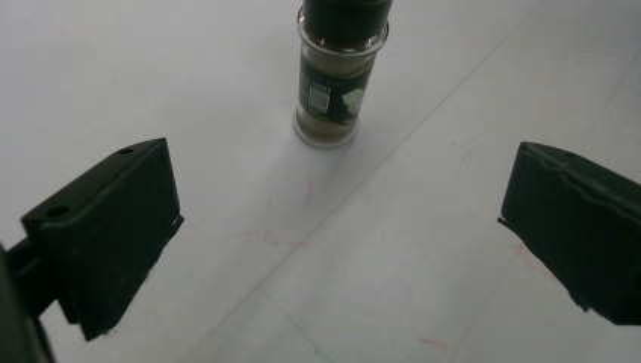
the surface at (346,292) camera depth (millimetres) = 166
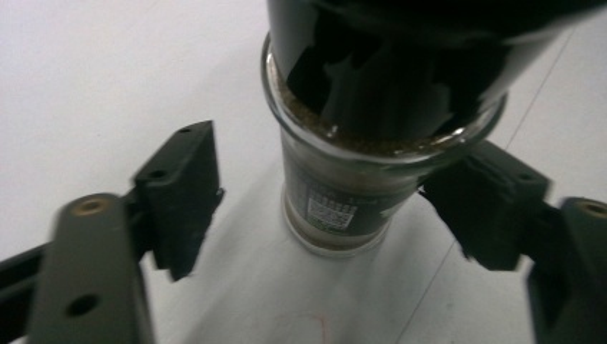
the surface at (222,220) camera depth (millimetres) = 120
